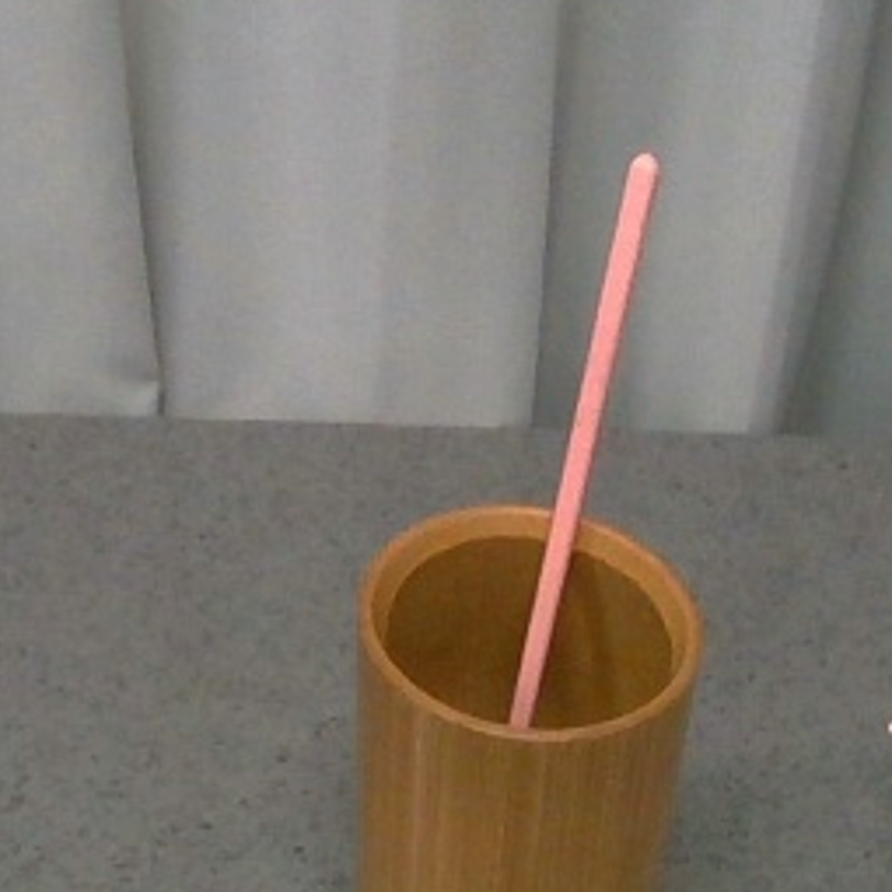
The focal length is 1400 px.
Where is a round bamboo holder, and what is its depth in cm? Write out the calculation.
Location: (526, 816)
Edge pixels: (363, 790), (671, 794)
Apparent span = sqrt((671 - 363)^2 + (794 - 790)^2) = 308 px
Real span: about 7.3 cm
Distance = focal length * real span / apparent span = 1400 * 7.3 / 308 = 33.2 cm
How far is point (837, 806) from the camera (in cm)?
44.5
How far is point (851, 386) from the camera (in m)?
0.671
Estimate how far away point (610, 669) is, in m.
0.367
